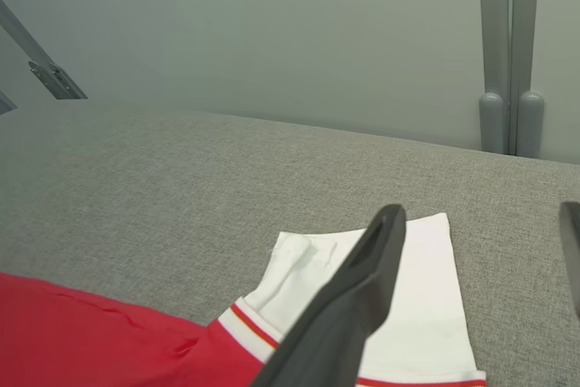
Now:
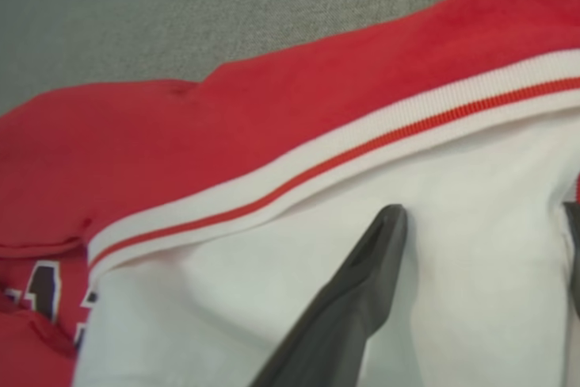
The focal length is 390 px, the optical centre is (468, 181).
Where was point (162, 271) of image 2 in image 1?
out of view
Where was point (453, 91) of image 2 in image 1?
out of view
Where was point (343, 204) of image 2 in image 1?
out of view
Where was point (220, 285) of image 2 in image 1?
out of view
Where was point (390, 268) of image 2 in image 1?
on the gripper
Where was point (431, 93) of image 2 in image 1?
out of view
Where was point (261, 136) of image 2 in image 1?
out of view
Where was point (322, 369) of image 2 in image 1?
on the gripper
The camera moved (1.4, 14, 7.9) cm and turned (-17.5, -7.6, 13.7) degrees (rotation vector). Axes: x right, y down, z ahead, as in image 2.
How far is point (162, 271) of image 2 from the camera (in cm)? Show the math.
Same point in image 1: out of view, so can't triangulate
Depth ≈ 12.2 cm
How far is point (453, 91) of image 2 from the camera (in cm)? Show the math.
Same point in image 1: out of view, so can't triangulate
Depth ≈ 10.5 cm
